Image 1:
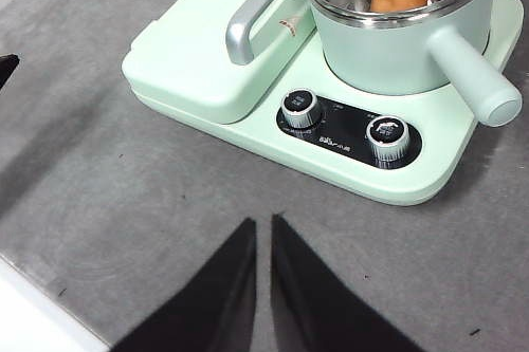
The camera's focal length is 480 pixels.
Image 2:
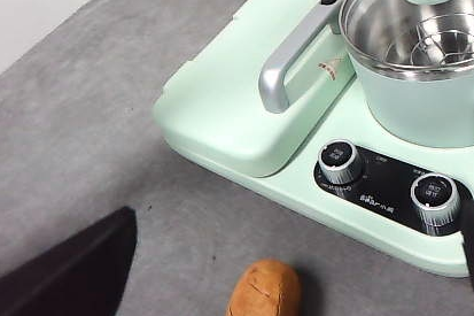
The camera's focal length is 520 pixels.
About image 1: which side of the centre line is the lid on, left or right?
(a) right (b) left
b
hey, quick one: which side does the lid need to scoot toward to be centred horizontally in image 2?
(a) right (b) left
b
